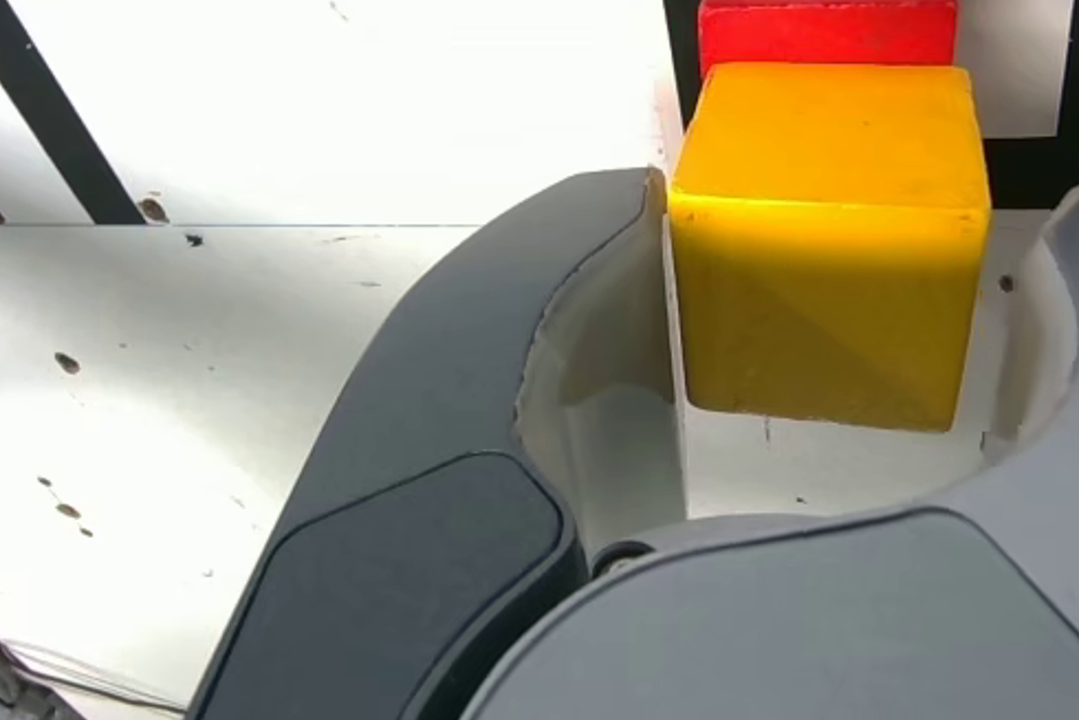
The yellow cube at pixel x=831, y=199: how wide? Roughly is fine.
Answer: 4 cm
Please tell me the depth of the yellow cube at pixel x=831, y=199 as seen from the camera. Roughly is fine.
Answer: 10 cm
